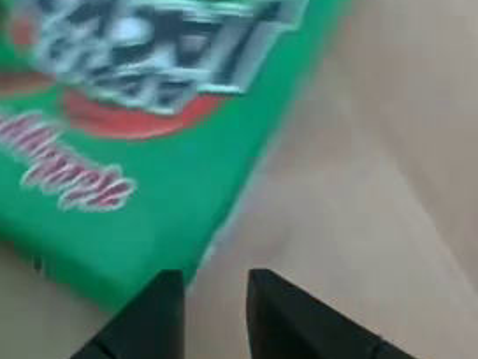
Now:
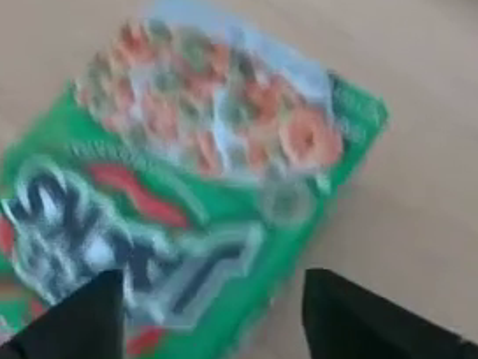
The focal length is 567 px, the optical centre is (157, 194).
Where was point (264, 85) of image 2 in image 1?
out of view
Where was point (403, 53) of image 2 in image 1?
out of view
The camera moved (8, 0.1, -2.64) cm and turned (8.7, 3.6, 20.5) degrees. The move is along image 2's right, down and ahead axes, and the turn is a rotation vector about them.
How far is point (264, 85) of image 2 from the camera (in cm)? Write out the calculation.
Match in image 1: out of view, so can't triangulate
Estimated depth ≈ 14.1 cm
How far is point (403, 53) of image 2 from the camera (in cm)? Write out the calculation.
Match in image 1: out of view, so can't triangulate
Estimated depth ≈ 19.0 cm
